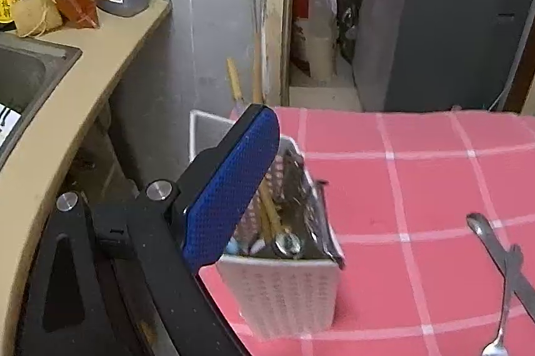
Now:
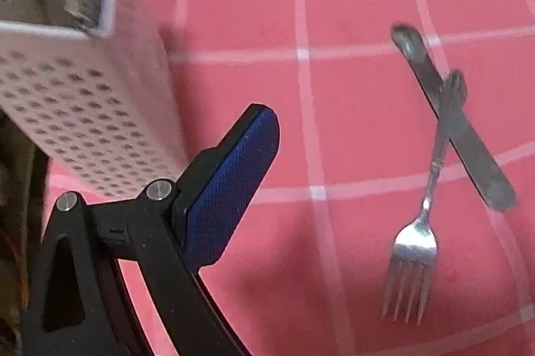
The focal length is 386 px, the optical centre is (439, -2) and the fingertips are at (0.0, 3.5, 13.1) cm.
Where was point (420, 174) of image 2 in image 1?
[495, 313]
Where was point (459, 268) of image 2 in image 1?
out of view
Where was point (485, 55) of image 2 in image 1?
[534, 231]
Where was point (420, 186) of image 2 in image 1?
[496, 320]
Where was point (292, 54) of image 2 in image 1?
[396, 237]
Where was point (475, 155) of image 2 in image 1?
[531, 299]
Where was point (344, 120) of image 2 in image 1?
[440, 282]
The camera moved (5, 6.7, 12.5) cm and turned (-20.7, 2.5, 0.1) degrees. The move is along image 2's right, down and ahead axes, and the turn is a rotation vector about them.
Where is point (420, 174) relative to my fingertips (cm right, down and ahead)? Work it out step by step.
In image 1: (495, 313)
Lens distortion: too large to triangulate
Depth by eye ≈ 22.3 cm
Right of the camera ≈ -1.2 cm
Down from the camera ≈ 11.0 cm
From the fingertips = (right, down, depth) - fingertips = (-1.2, 11.0, 22.3) - (0.0, 3.5, 13.1) = (-1.2, 7.5, 9.2) cm
Would the fingertips close on that exact spot? no
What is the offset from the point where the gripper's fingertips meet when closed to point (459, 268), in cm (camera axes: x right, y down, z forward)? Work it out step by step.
In image 1: out of view, so can't triangulate
Depth by eye ≈ 17.7 cm
Right of the camera ≈ 1.1 cm
Down from the camera ≈ 15.1 cm
From the fingertips = (right, down, depth) - fingertips = (1.1, 15.1, 17.7) - (0.0, 3.5, 13.1) = (1.1, 11.6, 4.6) cm
Would the fingertips close on that exact spot? no
